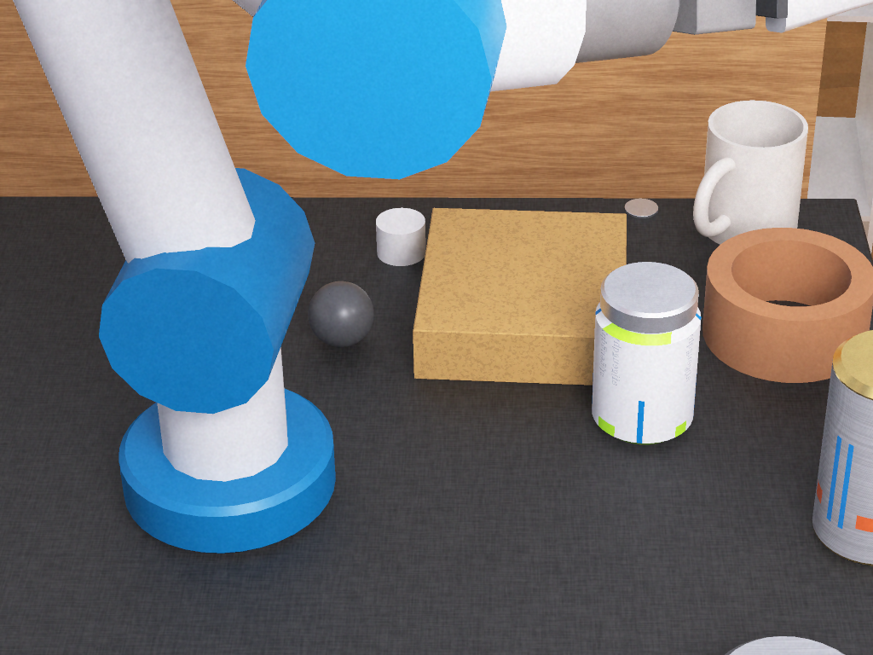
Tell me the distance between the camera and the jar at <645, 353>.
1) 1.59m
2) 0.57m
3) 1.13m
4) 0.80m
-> 3
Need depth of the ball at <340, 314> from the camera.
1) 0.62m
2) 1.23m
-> 2
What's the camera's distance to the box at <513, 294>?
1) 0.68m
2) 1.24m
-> 2
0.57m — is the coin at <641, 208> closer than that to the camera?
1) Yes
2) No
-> 2
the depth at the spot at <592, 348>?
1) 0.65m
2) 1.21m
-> 2
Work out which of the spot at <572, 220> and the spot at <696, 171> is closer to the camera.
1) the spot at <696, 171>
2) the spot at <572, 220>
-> 2
